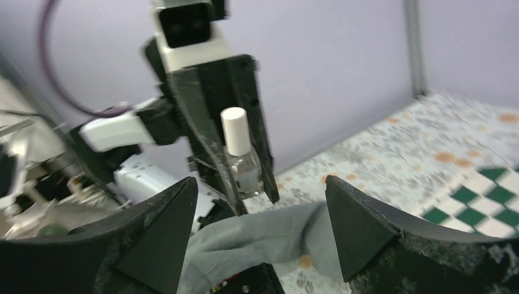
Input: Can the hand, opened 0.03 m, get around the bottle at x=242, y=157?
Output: yes
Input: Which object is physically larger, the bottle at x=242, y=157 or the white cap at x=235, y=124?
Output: the bottle
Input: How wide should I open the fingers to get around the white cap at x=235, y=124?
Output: 0.016 m
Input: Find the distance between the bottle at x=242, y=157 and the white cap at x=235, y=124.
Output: 0.027 m
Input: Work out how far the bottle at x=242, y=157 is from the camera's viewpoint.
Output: 0.184 m
